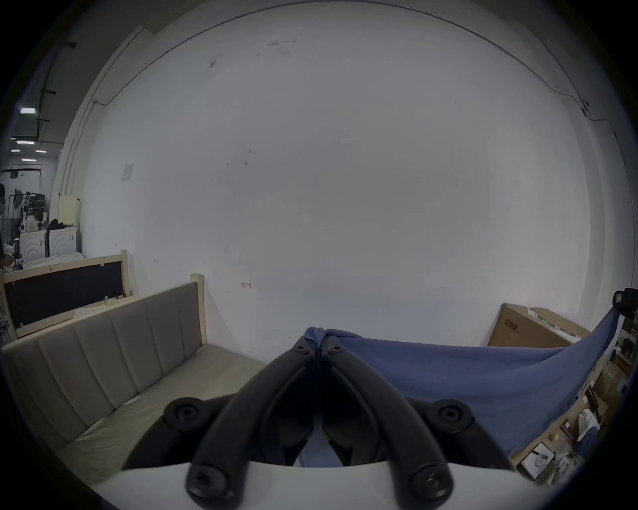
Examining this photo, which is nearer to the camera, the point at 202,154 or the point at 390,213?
the point at 390,213

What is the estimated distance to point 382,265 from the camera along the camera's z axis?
2.320 feet

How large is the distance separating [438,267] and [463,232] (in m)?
0.189

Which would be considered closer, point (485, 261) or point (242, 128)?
point (485, 261)

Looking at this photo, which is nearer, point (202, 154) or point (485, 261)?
point (485, 261)

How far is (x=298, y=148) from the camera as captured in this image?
2.318 feet

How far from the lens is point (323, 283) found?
2.456ft

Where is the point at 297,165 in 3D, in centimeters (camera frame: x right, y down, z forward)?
(-8.8, -37.2, 71.4)

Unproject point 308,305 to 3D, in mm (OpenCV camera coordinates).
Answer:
(-44, 209, 767)

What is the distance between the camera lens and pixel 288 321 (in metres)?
0.787

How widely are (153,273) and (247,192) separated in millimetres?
854

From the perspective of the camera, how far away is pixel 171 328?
1.972 ft

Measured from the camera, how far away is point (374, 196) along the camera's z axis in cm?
68.5

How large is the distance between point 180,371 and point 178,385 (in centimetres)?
9.1

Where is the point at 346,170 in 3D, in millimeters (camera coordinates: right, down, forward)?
(105, -337, 690)

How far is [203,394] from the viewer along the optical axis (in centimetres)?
51.2

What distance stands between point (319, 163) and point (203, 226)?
0.621m

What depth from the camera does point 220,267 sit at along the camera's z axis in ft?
2.657

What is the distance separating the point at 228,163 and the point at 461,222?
3.517 ft

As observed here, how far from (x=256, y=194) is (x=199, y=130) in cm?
59.4

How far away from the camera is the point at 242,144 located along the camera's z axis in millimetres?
738
